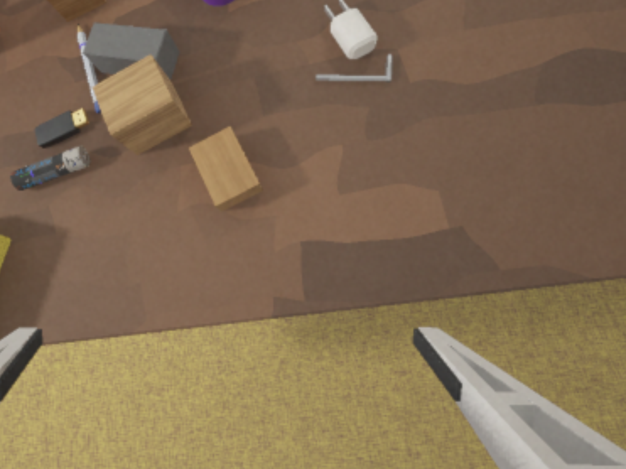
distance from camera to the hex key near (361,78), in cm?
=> 32.1 cm.
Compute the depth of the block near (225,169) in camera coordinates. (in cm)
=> 29.7 cm.
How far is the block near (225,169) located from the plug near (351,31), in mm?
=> 143 mm.
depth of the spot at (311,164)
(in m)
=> 0.317 m.
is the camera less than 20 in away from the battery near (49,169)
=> Yep.
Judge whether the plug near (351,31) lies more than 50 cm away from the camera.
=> Nope.
